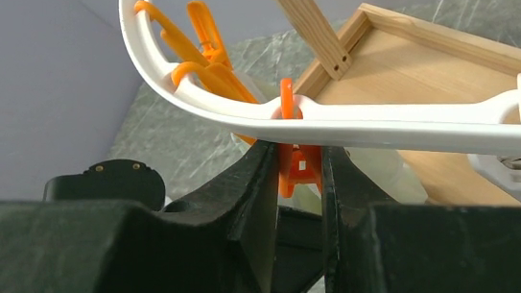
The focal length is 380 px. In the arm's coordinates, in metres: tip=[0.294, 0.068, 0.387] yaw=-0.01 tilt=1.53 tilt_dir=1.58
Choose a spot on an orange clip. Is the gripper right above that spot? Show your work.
Orange clip: at (295, 156)
Where the gripper would land: (472, 290)
Gap right in the picture ≈ 0.002 m
Gap up in the picture ≈ -0.011 m (measured parallel to the ground, though from here the point appears above the landing spot)
Picture right, in the arm's axes = (cos(yaw), sin(yaw)) = (cos(-0.01), sin(-0.01)) = (1.000, -0.010)
Picture up, in the arm's axes = (-sin(yaw), cos(yaw)) = (0.010, 1.000)
Move = gap right × picture right + gap up × picture up = 0.002 × (1.000, -0.010) + (-0.011) × (0.010, 1.000) = (0.002, -0.011) m
Target = tip + move = (0.294, 0.068) + (0.002, -0.011) = (0.296, 0.057) m
Length of the move = √(0.002² + (-0.011)²) = 0.011 m
Lined up (within 0.02 m)? 0.011 < 0.02, so yes
